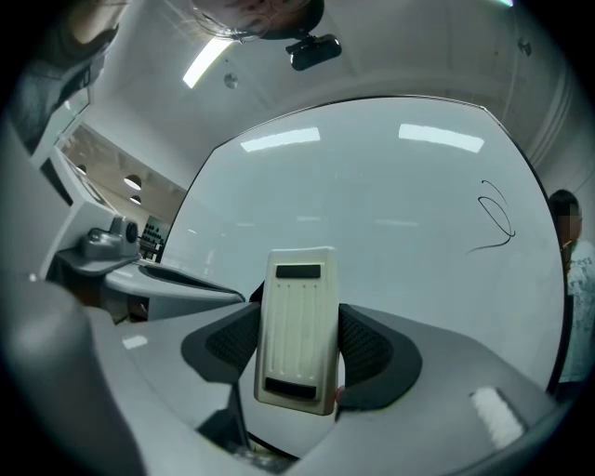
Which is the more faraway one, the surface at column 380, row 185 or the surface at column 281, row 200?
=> surface at column 281, row 200
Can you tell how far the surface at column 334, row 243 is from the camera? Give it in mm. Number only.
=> 189
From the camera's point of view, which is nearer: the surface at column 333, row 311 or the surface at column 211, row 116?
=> surface at column 333, row 311
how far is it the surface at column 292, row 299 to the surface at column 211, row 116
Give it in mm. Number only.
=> 2080
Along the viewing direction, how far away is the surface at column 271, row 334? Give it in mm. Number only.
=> 75
